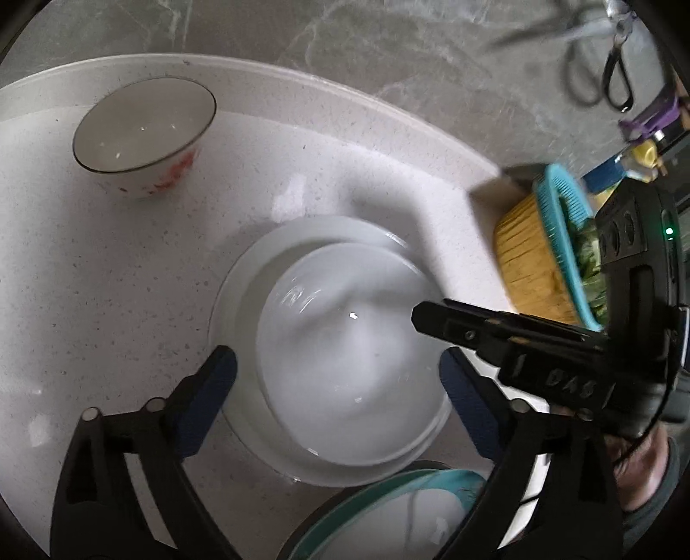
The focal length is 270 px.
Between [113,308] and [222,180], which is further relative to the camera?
[222,180]

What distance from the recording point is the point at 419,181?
0.341m

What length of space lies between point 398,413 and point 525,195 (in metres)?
0.436

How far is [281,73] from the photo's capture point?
20.6cm

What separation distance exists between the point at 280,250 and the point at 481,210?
371 mm

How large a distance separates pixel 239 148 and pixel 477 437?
29.5 centimetres

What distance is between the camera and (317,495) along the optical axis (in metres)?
0.156

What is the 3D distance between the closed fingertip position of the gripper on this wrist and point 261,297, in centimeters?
5.4

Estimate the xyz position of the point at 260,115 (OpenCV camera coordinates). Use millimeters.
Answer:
(-86, -177, 242)

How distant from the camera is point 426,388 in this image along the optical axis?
0.564 ft

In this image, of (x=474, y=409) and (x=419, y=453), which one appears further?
(x=419, y=453)

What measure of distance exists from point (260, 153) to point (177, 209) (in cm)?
10.5

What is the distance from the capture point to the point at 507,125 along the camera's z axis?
25.3cm

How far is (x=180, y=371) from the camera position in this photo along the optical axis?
0.514 ft

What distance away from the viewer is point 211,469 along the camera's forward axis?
0.443 feet

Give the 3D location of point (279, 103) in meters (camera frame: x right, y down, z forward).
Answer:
(-0.063, -0.184, 0.232)

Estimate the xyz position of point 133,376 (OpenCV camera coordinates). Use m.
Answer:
(-0.149, 0.072, 0.139)

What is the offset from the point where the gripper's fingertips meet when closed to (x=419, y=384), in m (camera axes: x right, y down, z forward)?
(0.058, 0.043, 0.044)

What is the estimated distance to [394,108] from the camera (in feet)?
0.840

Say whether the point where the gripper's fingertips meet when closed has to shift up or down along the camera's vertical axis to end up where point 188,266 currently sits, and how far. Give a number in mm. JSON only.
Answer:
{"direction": "up", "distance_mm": 43}

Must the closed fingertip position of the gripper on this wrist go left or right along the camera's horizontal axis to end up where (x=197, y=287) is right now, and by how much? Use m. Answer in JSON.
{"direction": "left", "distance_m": 0.108}

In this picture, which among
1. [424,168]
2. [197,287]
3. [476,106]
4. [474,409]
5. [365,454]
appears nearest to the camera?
[474,409]

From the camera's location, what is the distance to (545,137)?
0.254m

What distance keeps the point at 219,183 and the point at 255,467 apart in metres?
0.240

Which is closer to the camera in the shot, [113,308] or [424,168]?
[113,308]

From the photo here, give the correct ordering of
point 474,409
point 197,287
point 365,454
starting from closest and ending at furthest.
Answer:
point 474,409
point 365,454
point 197,287
